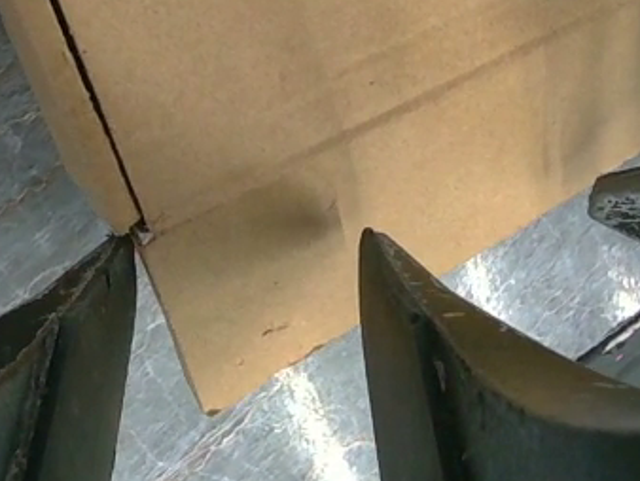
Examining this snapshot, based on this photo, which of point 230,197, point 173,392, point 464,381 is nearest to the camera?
point 464,381

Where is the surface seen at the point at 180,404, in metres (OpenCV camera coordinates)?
(-0.039, 0.046, 0.212)

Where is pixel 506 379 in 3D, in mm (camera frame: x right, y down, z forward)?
(19, 14, 82)

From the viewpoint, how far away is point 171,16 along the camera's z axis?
12.1 centimetres

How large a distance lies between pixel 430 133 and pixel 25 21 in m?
0.085

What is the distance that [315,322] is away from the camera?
0.164 m

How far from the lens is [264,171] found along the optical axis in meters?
0.140

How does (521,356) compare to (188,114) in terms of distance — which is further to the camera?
(188,114)

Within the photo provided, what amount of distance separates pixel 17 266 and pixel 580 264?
0.195 metres

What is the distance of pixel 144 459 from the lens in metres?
0.211

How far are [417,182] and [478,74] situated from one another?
0.086ft

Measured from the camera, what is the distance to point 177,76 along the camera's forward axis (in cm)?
12.5

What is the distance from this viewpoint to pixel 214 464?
0.224 m

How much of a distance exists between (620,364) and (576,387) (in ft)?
0.807

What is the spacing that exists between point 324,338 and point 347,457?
0.096m

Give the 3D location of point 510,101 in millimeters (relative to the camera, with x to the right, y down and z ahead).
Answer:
(42, -31, 167)

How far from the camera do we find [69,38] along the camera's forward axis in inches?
4.53

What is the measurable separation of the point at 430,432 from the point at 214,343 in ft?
0.230

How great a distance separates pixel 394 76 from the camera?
0.148 meters

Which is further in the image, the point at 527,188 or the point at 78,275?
the point at 527,188

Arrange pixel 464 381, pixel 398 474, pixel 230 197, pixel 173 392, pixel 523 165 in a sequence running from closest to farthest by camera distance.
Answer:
pixel 464 381 → pixel 398 474 → pixel 230 197 → pixel 523 165 → pixel 173 392

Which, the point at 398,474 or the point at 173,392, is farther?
the point at 173,392

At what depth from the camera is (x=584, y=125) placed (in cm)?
18.4
